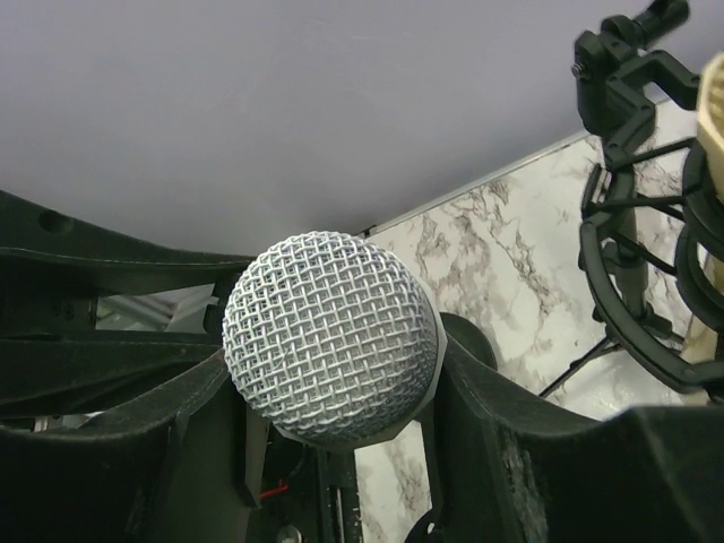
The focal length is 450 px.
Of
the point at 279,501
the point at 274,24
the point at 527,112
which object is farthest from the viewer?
the point at 527,112

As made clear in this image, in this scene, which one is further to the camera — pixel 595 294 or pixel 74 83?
pixel 74 83

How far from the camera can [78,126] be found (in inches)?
18.10

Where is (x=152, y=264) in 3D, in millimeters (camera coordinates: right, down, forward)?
(-77, -4, 160)

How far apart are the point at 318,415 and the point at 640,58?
0.472ft

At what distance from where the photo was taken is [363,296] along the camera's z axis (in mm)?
96

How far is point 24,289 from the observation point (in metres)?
0.14

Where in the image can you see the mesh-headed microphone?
(329,333)

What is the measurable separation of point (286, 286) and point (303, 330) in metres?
0.01

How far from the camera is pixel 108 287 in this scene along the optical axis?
156 millimetres

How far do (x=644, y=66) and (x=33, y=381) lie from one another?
21.3cm

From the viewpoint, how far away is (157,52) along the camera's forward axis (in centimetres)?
41.0

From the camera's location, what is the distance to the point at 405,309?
0.10 meters

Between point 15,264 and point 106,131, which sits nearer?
point 15,264

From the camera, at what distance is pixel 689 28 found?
0.45m

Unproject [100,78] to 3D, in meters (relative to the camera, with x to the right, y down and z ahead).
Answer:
(-0.255, -0.188, 0.422)

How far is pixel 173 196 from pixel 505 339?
42.8cm

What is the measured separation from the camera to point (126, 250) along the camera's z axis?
157 millimetres
